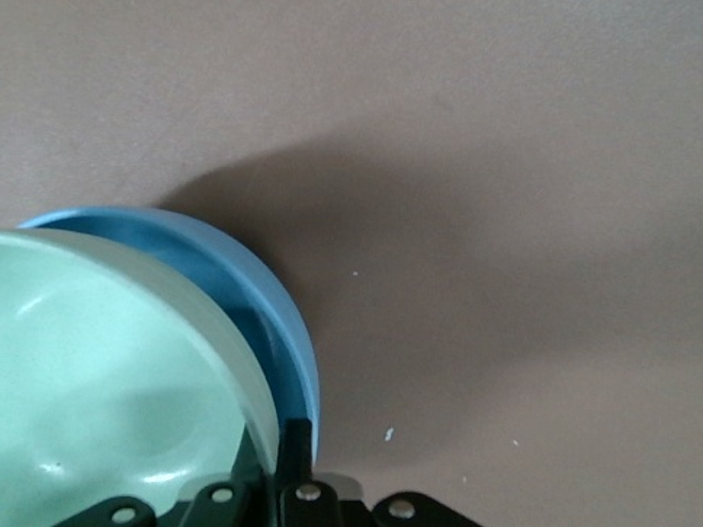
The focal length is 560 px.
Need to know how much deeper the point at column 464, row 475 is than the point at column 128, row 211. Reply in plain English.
How much farther the point at column 464, row 475 is than the point at column 128, row 211 from the camera: 2.3 inches.
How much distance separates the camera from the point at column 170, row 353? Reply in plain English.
The photo places the point at column 170, row 353 at a depth of 6.6 inches.
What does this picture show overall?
A pale green bowl and a blue bowl overlap at the lower left of a plain surface, with black gripper parts at the bottom edge.
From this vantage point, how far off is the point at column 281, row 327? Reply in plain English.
The estimated depth of the point at column 281, row 327 from the camera is 6.5 inches.
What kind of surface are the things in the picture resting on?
They are on a plain, smooth greyish-brown surface with a few small white specks.
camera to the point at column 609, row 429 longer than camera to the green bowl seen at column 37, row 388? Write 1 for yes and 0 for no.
1
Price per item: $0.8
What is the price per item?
$0.8 per item
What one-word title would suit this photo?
Bowls
